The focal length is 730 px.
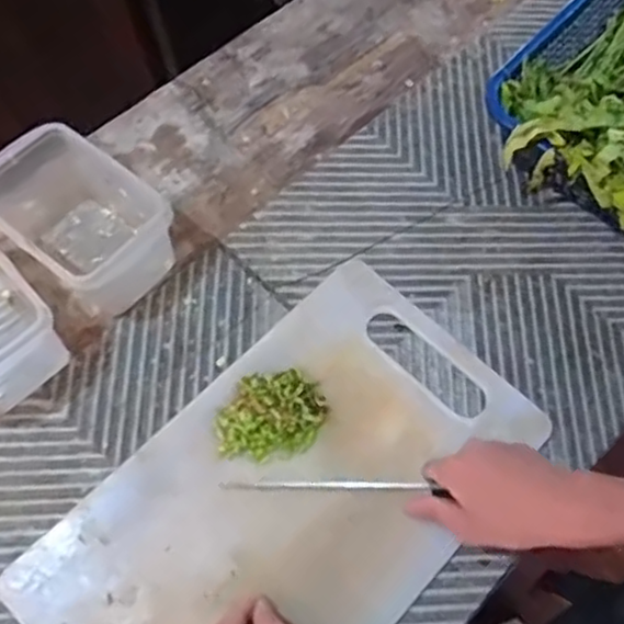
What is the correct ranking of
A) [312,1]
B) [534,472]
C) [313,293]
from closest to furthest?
1. [534,472]
2. [313,293]
3. [312,1]

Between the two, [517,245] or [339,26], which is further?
[339,26]

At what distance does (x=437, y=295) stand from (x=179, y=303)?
24.0 cm

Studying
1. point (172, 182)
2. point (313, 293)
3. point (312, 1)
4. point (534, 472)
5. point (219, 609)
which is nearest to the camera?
point (534, 472)

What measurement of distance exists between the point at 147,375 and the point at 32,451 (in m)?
0.108

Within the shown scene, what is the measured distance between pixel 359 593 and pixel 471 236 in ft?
1.128

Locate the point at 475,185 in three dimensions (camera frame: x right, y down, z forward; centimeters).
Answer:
(16.8, -13.0, 73.2)

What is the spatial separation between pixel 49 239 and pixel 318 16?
386 mm

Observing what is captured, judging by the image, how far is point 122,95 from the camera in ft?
5.254

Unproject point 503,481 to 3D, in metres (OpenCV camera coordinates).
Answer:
(0.143, 0.125, 0.532)

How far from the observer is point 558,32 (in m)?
0.722

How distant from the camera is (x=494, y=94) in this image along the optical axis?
68.8 cm

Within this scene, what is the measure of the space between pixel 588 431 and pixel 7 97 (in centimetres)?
118.4

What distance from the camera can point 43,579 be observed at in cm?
60.5

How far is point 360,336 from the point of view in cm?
67.5

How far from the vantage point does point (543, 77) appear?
2.334ft

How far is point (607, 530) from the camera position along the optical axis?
0.479m

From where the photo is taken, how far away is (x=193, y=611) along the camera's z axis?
0.592m

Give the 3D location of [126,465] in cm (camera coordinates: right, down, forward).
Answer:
(-15.0, 12.6, 64.3)

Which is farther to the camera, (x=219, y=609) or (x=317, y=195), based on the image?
(x=317, y=195)

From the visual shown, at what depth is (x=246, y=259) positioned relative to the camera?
71.6 cm

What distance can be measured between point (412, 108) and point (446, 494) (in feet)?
1.391
